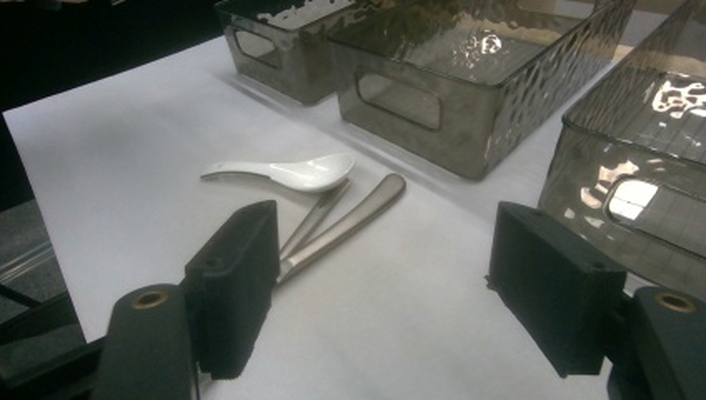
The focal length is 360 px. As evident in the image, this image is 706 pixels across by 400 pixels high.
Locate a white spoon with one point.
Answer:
(283, 174)

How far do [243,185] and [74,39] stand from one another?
0.956 metres

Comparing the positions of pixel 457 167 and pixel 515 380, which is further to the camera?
pixel 457 167

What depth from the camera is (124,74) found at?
18.72 inches

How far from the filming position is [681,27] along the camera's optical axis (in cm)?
31.0

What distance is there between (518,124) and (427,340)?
172 millimetres

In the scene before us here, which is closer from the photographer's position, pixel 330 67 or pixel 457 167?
pixel 457 167

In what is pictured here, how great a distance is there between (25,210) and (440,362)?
5.305 feet

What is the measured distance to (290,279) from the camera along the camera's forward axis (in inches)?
8.71

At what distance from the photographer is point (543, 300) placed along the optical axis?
78 mm

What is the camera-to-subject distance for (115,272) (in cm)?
23.9

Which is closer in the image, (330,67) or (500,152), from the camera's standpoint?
(500,152)

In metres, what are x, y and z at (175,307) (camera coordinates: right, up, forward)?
(-0.031, -0.019, 0.062)

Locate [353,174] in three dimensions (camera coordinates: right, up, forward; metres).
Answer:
(0.001, 0.021, 0.287)

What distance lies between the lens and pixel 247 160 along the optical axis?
1.032 ft

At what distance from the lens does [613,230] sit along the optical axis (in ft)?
0.628

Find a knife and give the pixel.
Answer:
(345, 224)

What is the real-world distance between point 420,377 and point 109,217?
256 millimetres

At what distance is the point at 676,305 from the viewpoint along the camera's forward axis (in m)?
0.063
